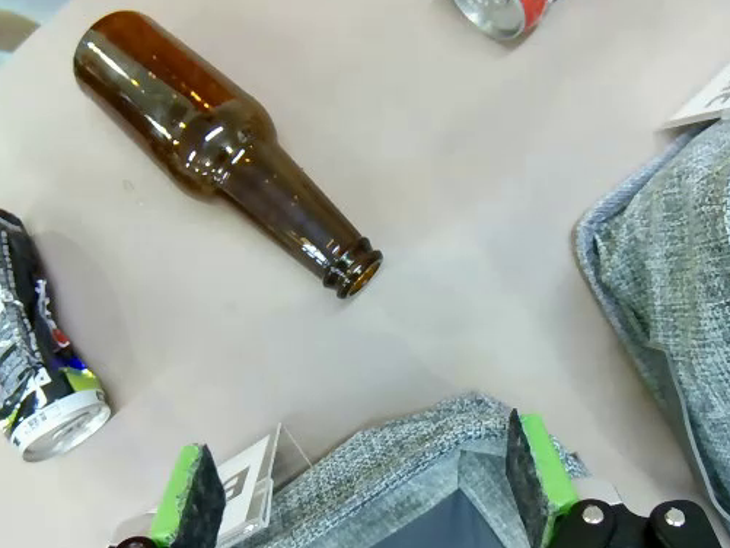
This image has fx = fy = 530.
### Which of the point at (x=649, y=257) or the point at (x=439, y=360) is the shorter distance from the camera?
point at (x=649, y=257)

### Which of the point at (x=3, y=419) or the point at (x=678, y=359) is the shorter distance from the camera?
point at (x=678, y=359)

### Which of the point at (x=76, y=231) or the point at (x=605, y=386) is the shorter distance from the camera?
point at (x=605, y=386)

### What distance is the point at (x=110, y=505) from the camera at? I need it in cm. No need to be exact. Number only.
24

### What's the length of the vector from the point at (x=678, y=359) to the point at (x=605, y=386)? I need it in cm. No need to be exact. Number only.
7

### Please give distance of the point at (x=76, y=231) from the point at (x=439, y=360). I need it in cm. No need to be exact. Number only.
21

### Give me the direct distance from the point at (x=649, y=257) to the point at (x=110, y=505). I need it in cm. No need to be exact. Number only.
29

